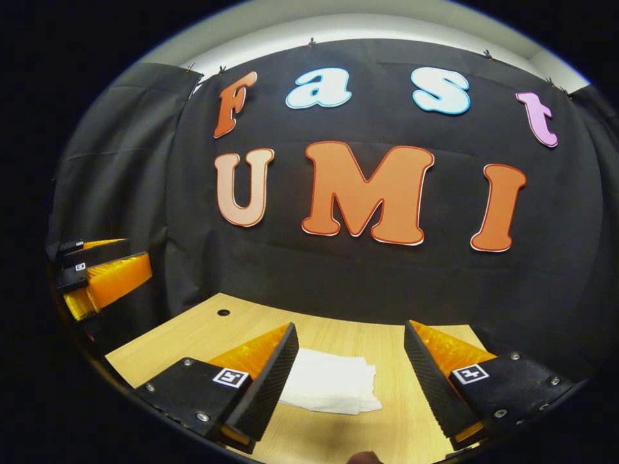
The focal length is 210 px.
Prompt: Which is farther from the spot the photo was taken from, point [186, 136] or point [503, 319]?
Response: point [186, 136]

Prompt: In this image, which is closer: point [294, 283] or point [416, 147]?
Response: point [416, 147]

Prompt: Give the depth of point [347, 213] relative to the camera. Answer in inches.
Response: 23

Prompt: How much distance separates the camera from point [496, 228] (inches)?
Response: 17

